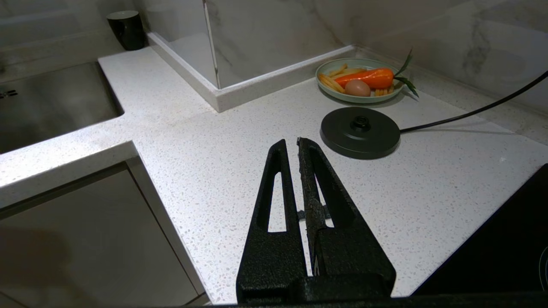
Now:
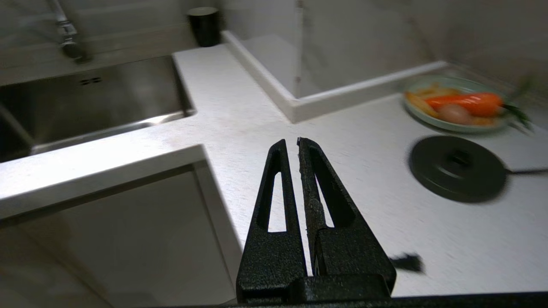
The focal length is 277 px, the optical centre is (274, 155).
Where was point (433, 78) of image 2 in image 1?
[342, 61]
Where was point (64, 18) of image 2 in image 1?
out of view
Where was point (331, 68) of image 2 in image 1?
[247, 57]
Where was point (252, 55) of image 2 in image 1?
[177, 54]
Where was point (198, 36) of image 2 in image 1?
[122, 40]
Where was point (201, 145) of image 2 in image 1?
[130, 142]
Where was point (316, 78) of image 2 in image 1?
[234, 68]
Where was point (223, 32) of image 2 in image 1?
[148, 35]
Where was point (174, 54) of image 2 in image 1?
[100, 59]
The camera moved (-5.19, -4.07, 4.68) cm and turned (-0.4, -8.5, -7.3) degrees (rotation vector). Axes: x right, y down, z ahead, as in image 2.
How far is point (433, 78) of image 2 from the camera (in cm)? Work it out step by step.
Same point in image 1: (342, 61)
Lens distortion: small
Corrected for the turn = (342, 61) rotated by (0.4, 8.5, 7.3) degrees = (400, 66)
Parallax in x = 400 − 433 = -33 px
Pixels from centre = 400 − 274 = 126 px
Depth = (focal length × move right − pixels from centre × move ahead) ÷ parallax = (277 × (-5.19) − 126 × 4.68) ÷ (-33) = (-1437.63 − 589.68) ÷ (-33) = -2027.31 ÷ (-33) = 61.4 cm
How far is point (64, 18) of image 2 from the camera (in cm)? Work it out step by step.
Same point in image 1: out of view, so can't triangulate
Estimated depth ≈ 73.2 cm
